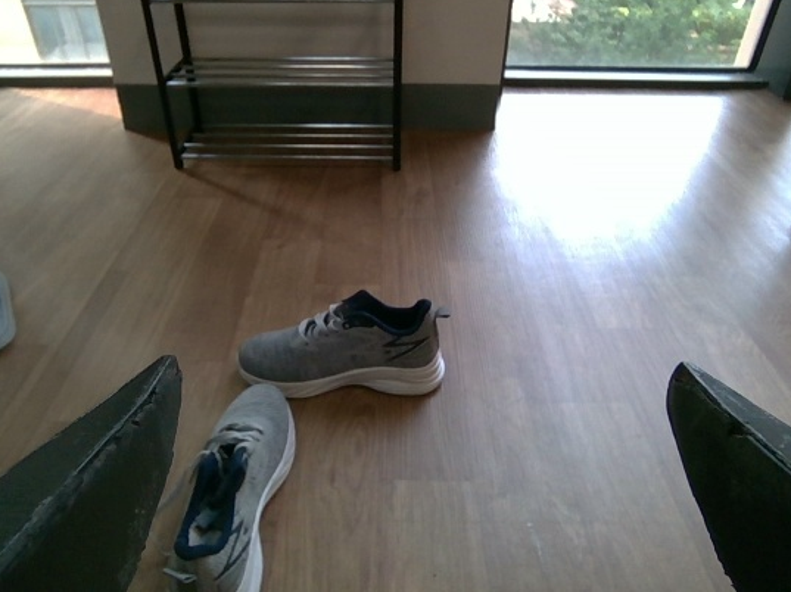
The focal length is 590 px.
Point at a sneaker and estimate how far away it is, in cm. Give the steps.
Location: (374, 345)
Edge pixels: (240, 346), (437, 341)
Apparent size = √((437 - 240)² + (346 - 341)²) = 197 px
Physical size ≈ 25.4 cm
Distance from the camera = focal length · physical size / apparent size = 590 · 25.4 / 197 = 76.1 cm
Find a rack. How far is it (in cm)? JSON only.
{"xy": [198, 143], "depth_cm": 141.4}
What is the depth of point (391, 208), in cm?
116.7
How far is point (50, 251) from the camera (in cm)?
103.6
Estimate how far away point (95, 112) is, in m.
1.624
